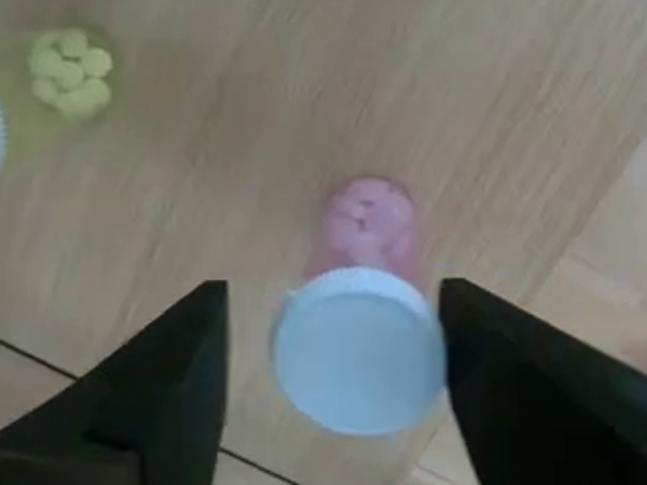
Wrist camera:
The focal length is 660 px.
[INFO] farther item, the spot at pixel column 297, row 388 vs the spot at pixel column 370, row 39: the spot at pixel column 370, row 39
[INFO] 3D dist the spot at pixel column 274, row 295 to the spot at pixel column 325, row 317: 7.1 cm
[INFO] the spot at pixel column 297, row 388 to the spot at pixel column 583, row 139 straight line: 8.8 cm
